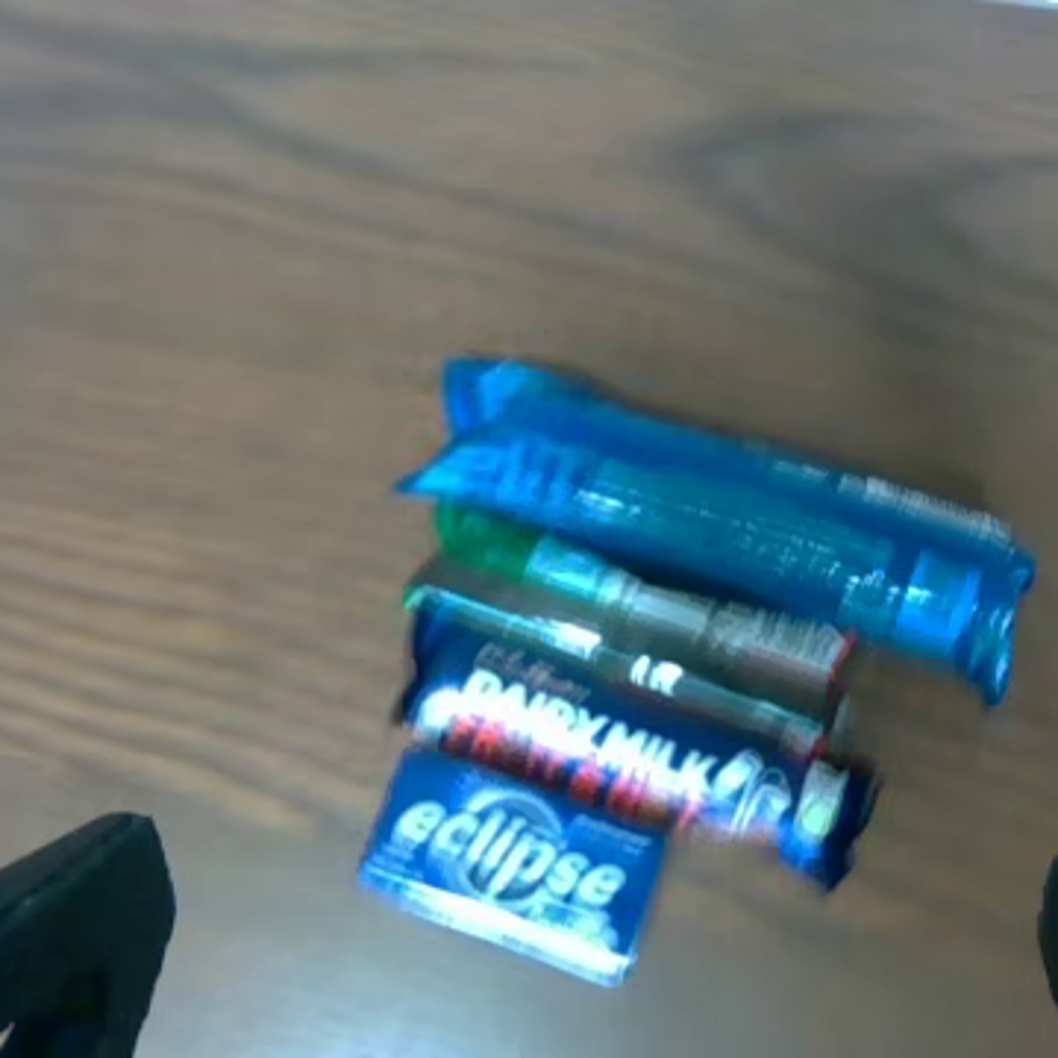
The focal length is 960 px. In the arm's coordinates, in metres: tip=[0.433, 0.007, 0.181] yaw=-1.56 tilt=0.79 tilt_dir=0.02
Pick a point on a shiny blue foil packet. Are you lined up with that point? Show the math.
Shiny blue foil packet: pixel (504, 862)
Where the gripper would land if it went straight down: (594, 861)
Gap right in the image ≈ -0.024 m
Gap up in the image ≈ -0.001 m
Image right, in the arm's axes = (cos(yaw), sin(yaw)) = (cos(-1.56), sin(-1.56)) = (0.011, -1.000)
Image up, in the arm's axes = (-sin(yaw), cos(yaw)) = (1.000, 0.011)
Move = gap right × image right + gap up × image up = -0.024 × (0.011, -1.000) + (-0.001) × (1.000, 0.011) = (-0.001, 0.024) m
Target = tip + move = (0.433, 0.007) + (-0.001, 0.024) = (0.432, 0.031) m
Distance to move = √((-0.001)² + 0.024²) = 0.024 m
Lined up (within 0.02 m)? 0.024 ≥ 0.02, so no
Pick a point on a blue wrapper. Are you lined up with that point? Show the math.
Blue wrapper: pixel (509, 703)
Where the gripper would land if it went straight down: (594, 861)
Gap right in the image ≈ -0.024 m
Gap up in the image ≈ 0.042 m
Image right, in the arm's axes = (cos(yaw), sin(yaw)) = (cos(-1.56), sin(-1.56)) = (0.011, -1.000)
Image up, in the arm's axes = (-sin(yaw), cos(yaw)) = (1.000, 0.011)
Move = gap right × image right + gap up × image up = -0.024 × (0.011, -1.000) + 0.042 × (1.000, 0.011) = (0.042, 0.024) m
Target = tip + move = (0.433, 0.007) + (0.042, 0.024) = (0.475, 0.031) m
Distance to move = √(0.042² + 0.024²) = 0.048 m
Lined up (within 0.02 m)? 0.048 ≥ 0.02, so no
